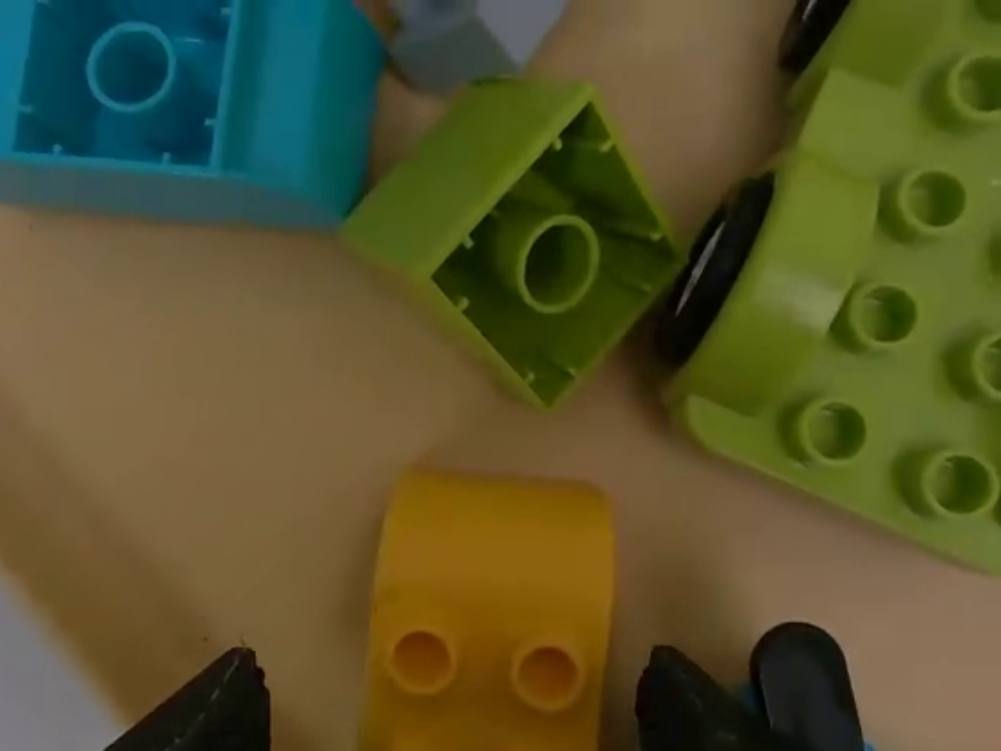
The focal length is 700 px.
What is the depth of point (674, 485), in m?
0.111
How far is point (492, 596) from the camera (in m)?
0.092
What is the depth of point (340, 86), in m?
0.106
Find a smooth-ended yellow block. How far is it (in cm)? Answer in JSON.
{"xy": [492, 580], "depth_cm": 9.3}
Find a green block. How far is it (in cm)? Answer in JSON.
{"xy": [528, 242], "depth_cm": 9.1}
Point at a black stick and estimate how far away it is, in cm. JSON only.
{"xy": [808, 700], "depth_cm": 8.5}
